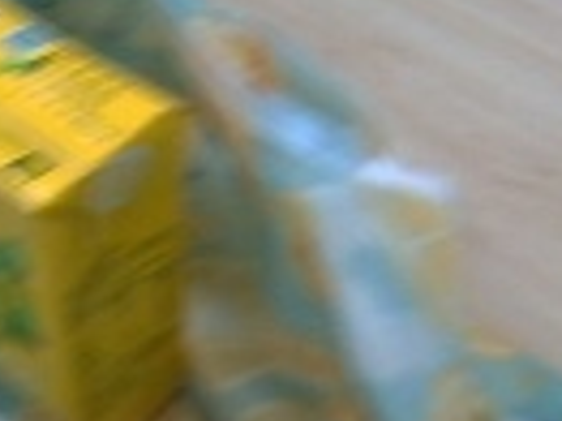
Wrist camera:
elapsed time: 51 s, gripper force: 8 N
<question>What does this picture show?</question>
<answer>It is a blurry close-up of a yellow box next to something with a blue, white and orange pattern, on a pale brownish surface.</answer>
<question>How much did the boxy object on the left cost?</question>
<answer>I can't tell its price from the photo.</answer>
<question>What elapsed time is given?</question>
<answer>The elapsed time is 51 s.</answer>
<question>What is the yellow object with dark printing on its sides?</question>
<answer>It is a box or carton.</answer>
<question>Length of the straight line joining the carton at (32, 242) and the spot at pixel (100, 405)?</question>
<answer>roughly 65 millimeters</answer>
